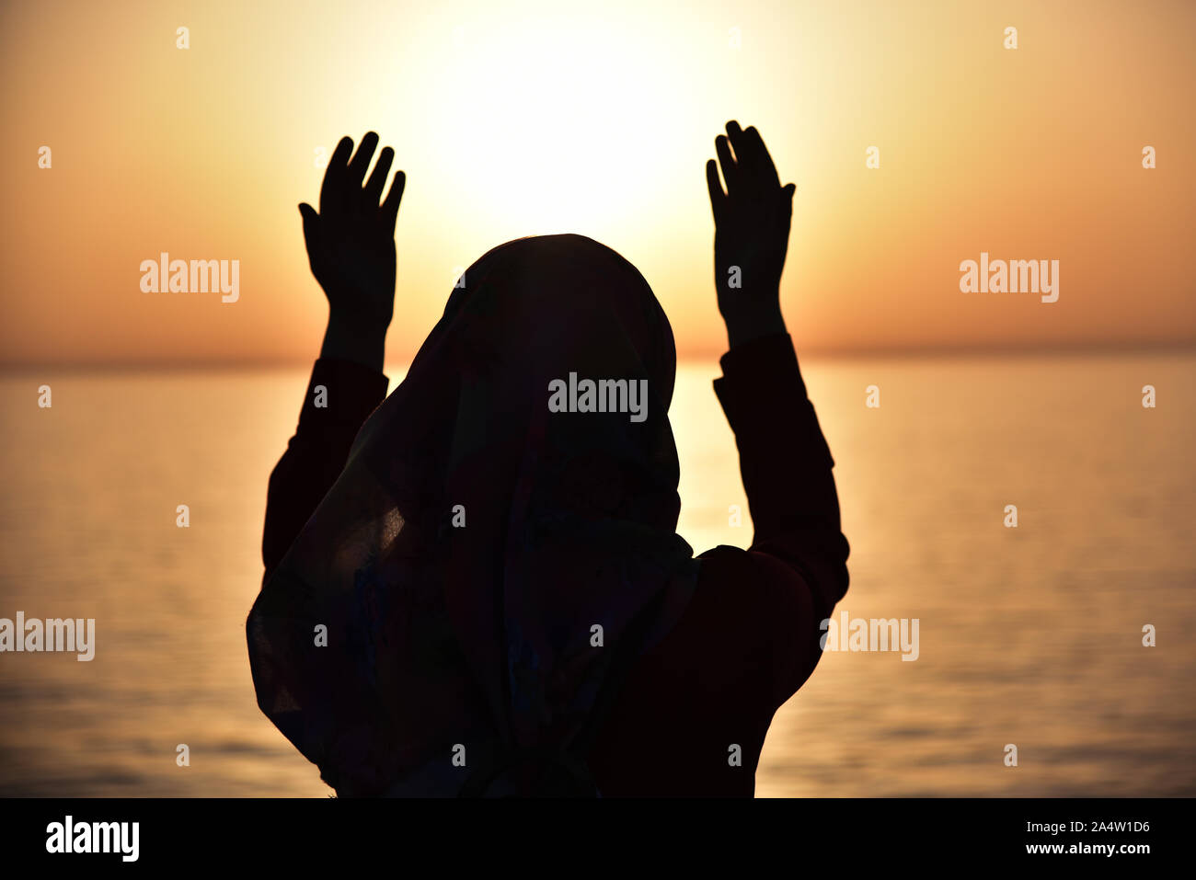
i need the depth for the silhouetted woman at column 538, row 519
Approximately 156.6 cm.

